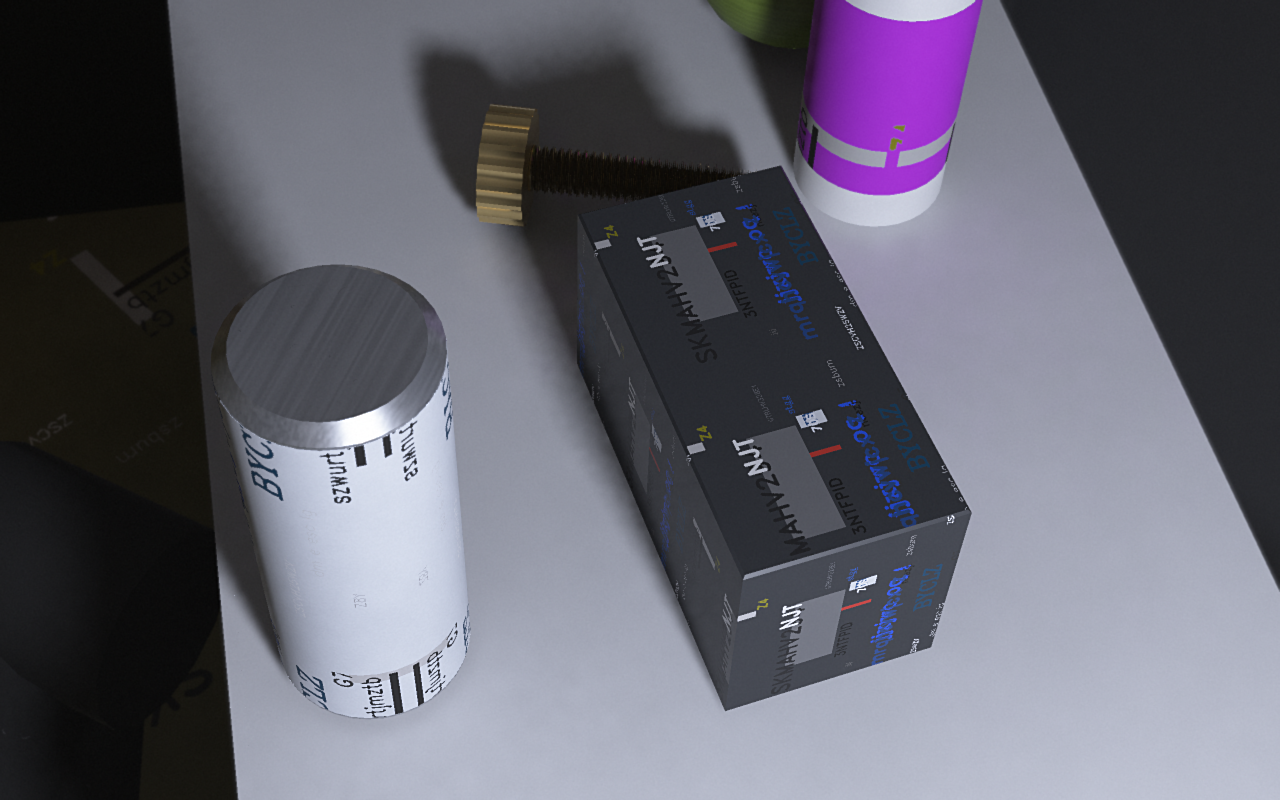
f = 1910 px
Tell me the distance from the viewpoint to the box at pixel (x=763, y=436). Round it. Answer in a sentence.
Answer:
The depth is 19 in.
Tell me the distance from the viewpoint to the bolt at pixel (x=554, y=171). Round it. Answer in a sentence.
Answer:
The depth is 24 in.
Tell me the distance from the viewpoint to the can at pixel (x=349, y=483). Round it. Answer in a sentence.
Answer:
The depth is 17 in.
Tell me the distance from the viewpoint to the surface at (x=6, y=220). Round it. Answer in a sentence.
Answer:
The depth is 47 in.
